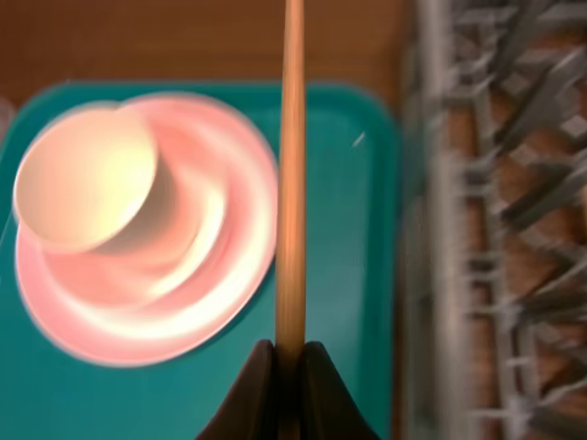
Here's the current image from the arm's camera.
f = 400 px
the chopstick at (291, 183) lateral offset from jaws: right: 0.1 centimeters
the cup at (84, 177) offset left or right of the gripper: left: 10.3 centimeters
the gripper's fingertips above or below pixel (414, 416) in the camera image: above
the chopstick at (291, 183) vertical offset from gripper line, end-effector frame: up: 3.7 centimeters
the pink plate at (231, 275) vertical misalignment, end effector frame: down: 6.4 centimeters
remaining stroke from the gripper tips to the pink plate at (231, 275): 13.8 centimeters
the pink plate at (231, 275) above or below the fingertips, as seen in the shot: above
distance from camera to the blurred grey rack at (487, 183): 24.8 centimeters
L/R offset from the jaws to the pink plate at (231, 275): left: 3.5 centimeters
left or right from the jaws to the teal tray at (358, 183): right
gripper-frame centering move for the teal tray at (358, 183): right: 4.8 centimeters and down: 2.0 centimeters
